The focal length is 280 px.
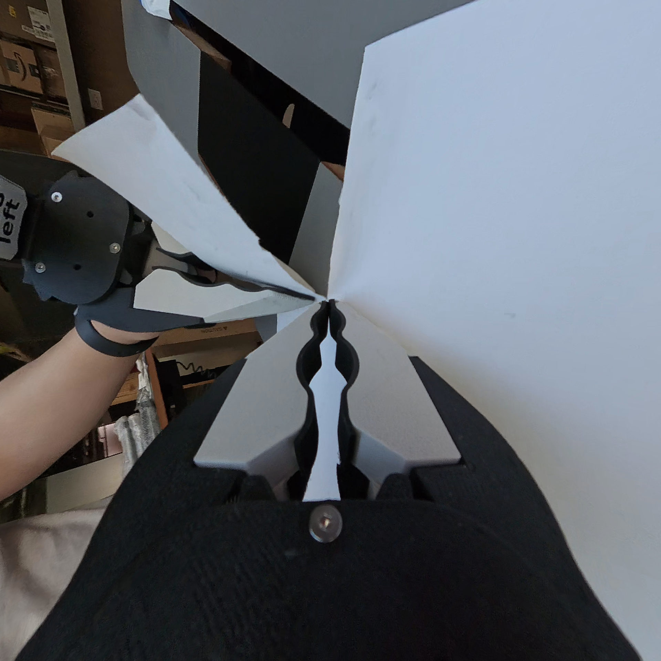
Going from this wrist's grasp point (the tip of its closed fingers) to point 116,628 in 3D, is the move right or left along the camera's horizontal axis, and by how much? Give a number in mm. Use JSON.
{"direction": "left", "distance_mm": 29}

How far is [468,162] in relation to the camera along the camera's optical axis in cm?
9.3

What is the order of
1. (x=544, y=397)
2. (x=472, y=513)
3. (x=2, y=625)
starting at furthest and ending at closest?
(x=2, y=625) > (x=544, y=397) > (x=472, y=513)

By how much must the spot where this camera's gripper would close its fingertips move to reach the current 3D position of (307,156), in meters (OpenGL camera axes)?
(-0.012, 0.089, -0.010)

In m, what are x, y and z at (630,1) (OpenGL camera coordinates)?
(0.066, 0.073, -0.061)

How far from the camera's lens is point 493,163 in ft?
0.286

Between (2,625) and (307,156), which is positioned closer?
(307,156)

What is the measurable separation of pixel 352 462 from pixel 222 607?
0.041m

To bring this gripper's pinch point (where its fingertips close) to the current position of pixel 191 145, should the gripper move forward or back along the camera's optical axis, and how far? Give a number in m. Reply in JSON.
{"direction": "forward", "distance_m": 0.206}

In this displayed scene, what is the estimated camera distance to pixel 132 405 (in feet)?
10.751

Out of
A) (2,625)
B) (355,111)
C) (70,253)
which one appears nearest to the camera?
(355,111)

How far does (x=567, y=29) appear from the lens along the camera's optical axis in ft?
0.229

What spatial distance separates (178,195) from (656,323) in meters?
0.161

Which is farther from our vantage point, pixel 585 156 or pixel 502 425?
pixel 502 425

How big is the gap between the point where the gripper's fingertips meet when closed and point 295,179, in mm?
89

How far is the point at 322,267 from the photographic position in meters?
0.167

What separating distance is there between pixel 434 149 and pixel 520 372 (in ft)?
0.276

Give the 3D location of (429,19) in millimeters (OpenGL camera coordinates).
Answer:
(34, 107, -96)

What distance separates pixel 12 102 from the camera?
125.95 inches

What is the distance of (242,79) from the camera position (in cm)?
22.6

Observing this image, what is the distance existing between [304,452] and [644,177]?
0.343ft

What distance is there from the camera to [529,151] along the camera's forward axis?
7.9 cm

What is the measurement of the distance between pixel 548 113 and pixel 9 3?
11.693ft

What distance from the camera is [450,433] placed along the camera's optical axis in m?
0.071

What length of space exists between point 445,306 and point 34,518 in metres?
0.477

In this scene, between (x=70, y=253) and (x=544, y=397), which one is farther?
(x=70, y=253)

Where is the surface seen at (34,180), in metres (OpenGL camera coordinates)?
(-2.149, 1.085, -2.012)
